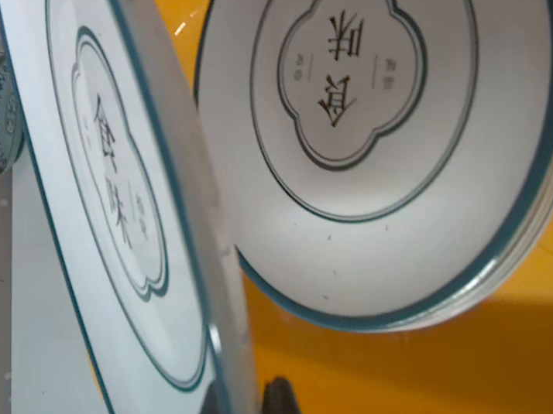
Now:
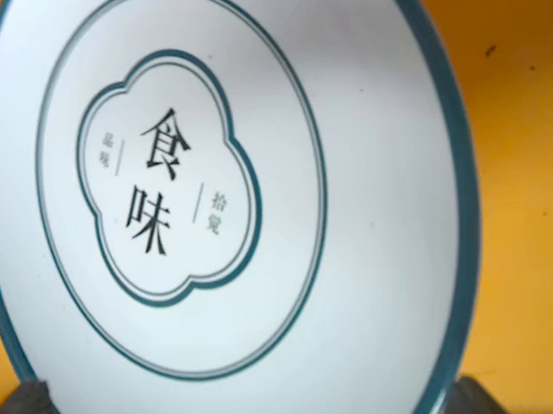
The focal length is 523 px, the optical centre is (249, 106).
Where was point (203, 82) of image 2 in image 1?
out of view
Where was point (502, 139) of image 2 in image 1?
out of view
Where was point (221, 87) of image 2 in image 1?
out of view
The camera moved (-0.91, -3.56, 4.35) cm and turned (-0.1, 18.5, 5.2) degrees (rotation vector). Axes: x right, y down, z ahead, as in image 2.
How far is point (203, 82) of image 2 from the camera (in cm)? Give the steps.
In image 1: out of view, so can't triangulate
Estimated depth ≈ 16.0 cm
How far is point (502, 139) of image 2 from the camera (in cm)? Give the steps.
In image 1: out of view, so can't triangulate
Estimated depth ≈ 15.6 cm
